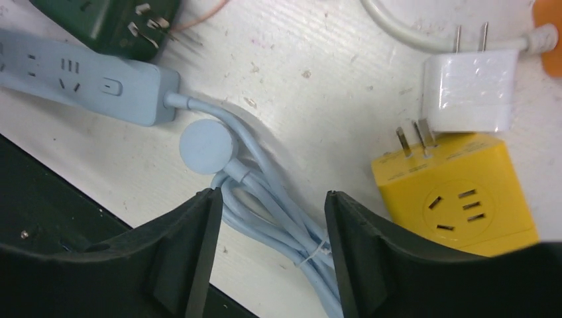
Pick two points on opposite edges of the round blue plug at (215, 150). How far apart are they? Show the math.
Physical size ≈ 3.3 cm
Opposite edges: (211, 174), (221, 123)
Apparent size = √((221 - 211)² + (174 - 123)²) = 52 px
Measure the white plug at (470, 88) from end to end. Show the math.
Physical size ≈ 4.2 cm
Opposite edges: (470, 52), (470, 131)
Apparent size = 131 - 52 = 79 px
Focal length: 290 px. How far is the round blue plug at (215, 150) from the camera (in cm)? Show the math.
Depth = focal length · physical size / apparent size = 290 · 3.3 / 52 = 18.4 cm
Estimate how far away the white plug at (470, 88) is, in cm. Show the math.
Depth = focal length · physical size / apparent size = 290 · 4.2 / 79 = 15.4 cm
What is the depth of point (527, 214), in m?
0.129
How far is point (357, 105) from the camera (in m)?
0.193
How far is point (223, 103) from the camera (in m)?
0.214
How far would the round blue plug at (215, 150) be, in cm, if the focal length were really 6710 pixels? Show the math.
Depth = focal length · physical size / apparent size = 6710 · 3.3 / 52 = 425.8 cm
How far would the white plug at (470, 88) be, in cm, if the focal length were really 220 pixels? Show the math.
Depth = focal length · physical size / apparent size = 220 · 4.2 / 79 = 11.7 cm
